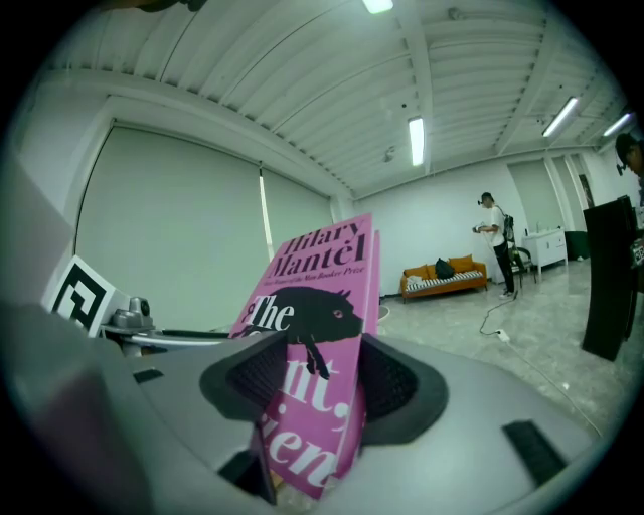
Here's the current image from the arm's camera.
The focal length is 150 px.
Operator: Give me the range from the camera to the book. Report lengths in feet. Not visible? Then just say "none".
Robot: 0.4 feet from the camera.
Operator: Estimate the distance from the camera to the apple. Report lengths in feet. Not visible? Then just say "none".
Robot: none
